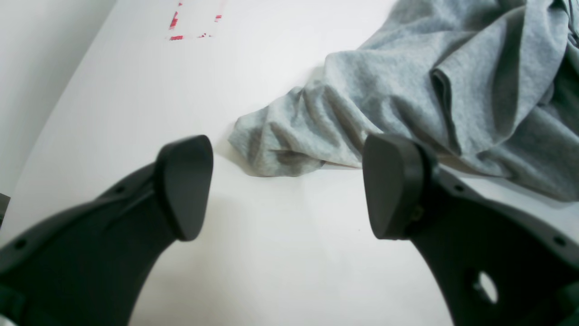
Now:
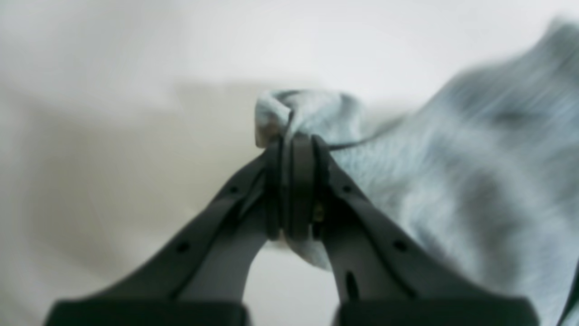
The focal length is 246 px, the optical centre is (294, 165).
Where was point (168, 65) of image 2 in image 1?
[194, 81]
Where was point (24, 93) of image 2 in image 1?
[117, 120]
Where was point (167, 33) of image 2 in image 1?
[191, 67]
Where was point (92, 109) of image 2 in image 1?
[156, 114]
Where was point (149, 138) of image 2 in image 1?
[188, 116]
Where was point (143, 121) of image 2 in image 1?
[184, 110]
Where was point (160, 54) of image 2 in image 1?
[189, 77]
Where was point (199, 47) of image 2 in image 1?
[209, 67]
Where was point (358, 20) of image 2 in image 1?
[290, 28]
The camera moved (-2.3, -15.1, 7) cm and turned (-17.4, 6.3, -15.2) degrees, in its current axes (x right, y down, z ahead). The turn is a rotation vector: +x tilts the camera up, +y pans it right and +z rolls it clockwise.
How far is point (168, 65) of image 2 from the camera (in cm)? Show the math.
In image 1: (194, 81)
Lens distortion: small
Without the rotation = (194, 81) rotated by (17.4, -6.3, 15.2) degrees = (181, -59)
Disparity in y = -59 - 65 = -124 px
Pixels from centre = -59 - 165 = -224 px
Depth = (focal length * move down - pixels from centre * move ahead) / disparity = (246 * (-15.1) - (-224) * 7) / (-124) = (-3714.6 - (-1568)) / (-124) = -2146.6 / (-124) = 17.3 cm
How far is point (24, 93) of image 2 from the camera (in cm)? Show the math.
In image 1: (117, 120)
Lens distortion: too large to triangulate
Estimated depth ~ 17.6 cm
